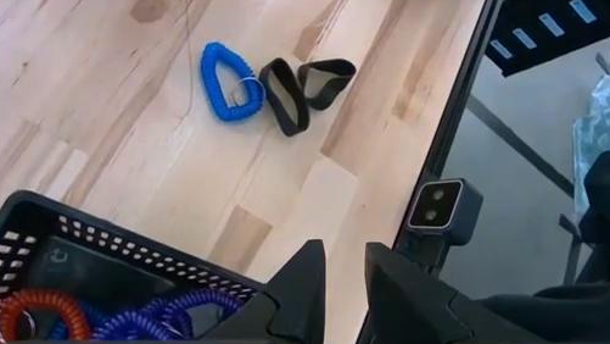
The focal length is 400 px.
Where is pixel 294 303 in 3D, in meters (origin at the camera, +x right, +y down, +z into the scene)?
(-0.002, 0.023, 0.068)

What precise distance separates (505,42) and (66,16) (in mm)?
632

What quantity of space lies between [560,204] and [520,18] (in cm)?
151.1

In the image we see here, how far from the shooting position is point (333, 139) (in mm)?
321

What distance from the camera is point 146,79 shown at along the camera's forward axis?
265 millimetres

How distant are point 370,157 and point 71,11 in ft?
0.775

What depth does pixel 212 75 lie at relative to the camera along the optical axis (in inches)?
10.97

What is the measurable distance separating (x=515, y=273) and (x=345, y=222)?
1570mm

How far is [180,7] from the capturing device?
28.4 centimetres

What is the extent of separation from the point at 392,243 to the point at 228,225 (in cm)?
14.2

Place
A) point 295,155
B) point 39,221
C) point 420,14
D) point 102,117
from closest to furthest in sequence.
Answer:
1. point 39,221
2. point 102,117
3. point 295,155
4. point 420,14

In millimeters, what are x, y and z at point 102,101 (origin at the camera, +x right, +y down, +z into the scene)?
(-128, -44, 251)

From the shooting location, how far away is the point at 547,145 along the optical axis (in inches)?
71.81

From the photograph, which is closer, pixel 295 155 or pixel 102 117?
pixel 102 117

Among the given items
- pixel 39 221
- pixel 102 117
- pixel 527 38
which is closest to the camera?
pixel 39 221

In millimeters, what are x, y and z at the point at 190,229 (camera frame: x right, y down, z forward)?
(-76, 39, 261)

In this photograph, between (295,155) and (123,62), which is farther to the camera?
(295,155)

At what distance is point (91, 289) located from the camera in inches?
9.01

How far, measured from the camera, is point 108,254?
0.234 meters

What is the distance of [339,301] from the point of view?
30.0 centimetres

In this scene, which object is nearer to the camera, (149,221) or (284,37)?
(149,221)

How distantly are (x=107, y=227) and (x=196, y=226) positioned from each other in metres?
0.076

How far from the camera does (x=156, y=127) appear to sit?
26.3 cm
